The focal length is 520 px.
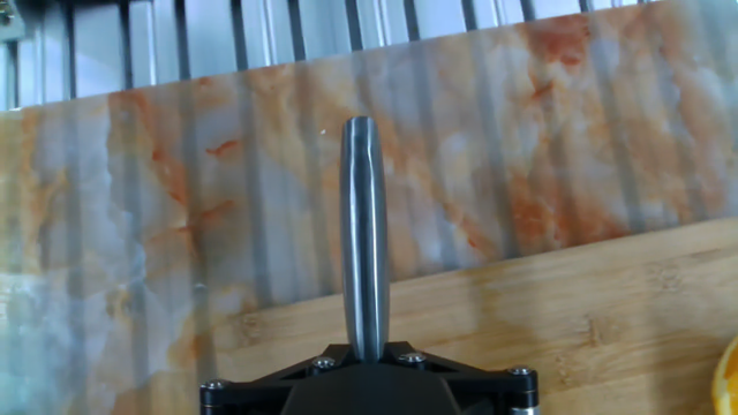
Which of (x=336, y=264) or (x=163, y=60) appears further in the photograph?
(x=163, y=60)

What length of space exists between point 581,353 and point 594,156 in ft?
0.41

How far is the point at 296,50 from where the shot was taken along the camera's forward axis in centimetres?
36.4

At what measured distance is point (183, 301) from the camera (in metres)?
0.33

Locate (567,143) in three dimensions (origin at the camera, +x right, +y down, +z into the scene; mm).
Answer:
(128, -47, 343)

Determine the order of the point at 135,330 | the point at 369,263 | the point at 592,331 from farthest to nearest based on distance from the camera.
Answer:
the point at 135,330 → the point at 592,331 → the point at 369,263

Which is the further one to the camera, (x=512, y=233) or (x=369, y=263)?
(x=512, y=233)

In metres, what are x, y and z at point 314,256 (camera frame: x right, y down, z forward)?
(-0.038, 0.027, 0.336)

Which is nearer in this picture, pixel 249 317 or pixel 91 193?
pixel 249 317

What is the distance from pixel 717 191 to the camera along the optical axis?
33.4 cm

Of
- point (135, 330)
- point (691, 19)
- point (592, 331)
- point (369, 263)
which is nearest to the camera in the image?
point (369, 263)

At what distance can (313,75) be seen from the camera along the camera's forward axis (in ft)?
1.18

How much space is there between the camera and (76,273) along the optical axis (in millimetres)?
340

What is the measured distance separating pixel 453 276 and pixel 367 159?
0.17 metres

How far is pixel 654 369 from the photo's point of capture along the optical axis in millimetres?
300

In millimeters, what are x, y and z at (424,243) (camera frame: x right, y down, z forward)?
(33, 19, 335)

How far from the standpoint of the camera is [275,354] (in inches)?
12.18

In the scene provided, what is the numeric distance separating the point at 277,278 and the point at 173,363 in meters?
0.08

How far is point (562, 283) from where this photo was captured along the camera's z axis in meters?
0.31

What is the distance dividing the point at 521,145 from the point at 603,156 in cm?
5.3

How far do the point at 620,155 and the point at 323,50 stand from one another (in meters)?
0.21

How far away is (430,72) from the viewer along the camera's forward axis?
14.01 inches

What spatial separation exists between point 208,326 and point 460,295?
16.0 centimetres
